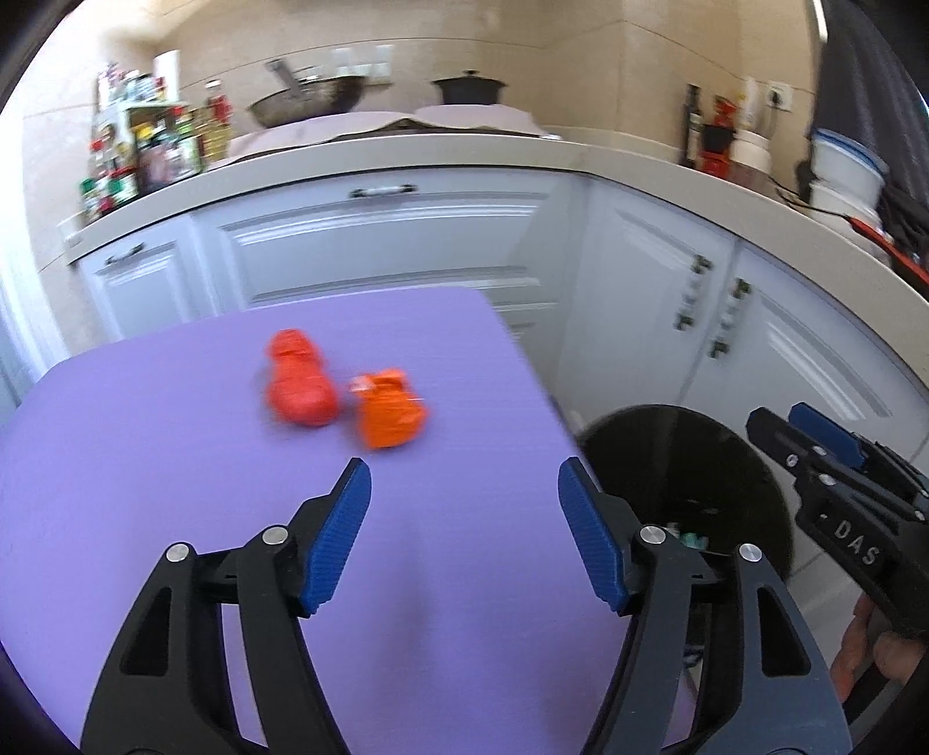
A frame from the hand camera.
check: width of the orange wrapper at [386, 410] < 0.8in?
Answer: No.
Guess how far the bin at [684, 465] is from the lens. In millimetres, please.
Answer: The depth is 363mm.
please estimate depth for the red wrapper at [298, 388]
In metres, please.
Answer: Looks like 0.217m.
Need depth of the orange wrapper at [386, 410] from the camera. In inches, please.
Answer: About 8.2in from the camera.
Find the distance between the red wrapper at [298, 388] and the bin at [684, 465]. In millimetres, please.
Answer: That's roughly 411mm.
